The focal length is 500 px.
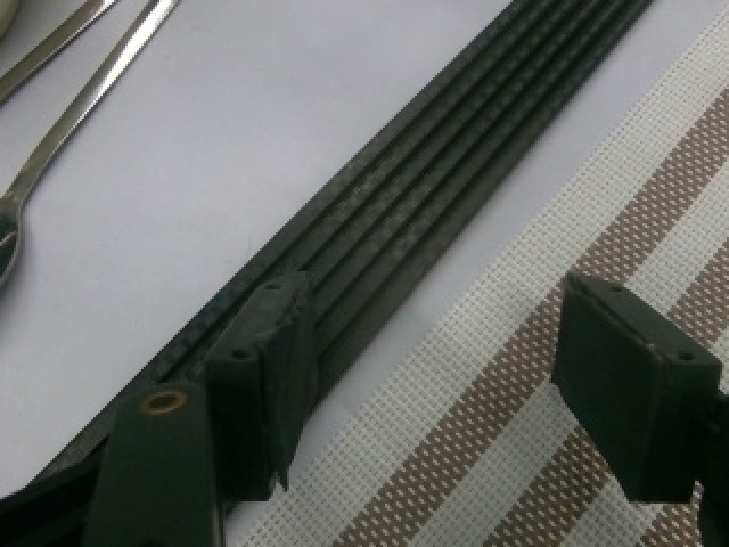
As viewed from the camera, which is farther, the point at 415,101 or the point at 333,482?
the point at 415,101

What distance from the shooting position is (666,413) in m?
0.064

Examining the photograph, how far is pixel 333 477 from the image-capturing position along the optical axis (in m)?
0.107

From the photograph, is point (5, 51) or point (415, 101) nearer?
point (415, 101)

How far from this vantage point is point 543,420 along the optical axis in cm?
10.6

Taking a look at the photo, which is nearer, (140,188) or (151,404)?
(151,404)

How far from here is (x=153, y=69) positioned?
142 mm

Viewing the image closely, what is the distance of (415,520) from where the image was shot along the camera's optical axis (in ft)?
0.337

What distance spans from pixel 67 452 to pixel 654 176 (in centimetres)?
14.7

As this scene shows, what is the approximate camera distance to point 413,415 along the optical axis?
0.109m

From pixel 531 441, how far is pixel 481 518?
0.019 metres

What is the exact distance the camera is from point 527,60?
0.421 feet

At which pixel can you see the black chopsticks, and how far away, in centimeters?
(422, 194), 12.0 centimeters

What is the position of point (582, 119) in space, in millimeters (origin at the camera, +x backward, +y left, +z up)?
(-125, -56, 40)

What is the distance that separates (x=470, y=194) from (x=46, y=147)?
0.113 metres

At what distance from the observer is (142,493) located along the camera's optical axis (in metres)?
0.053

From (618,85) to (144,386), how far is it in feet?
0.455

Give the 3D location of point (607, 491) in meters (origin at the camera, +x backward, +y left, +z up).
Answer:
(-0.100, -0.051, -0.046)
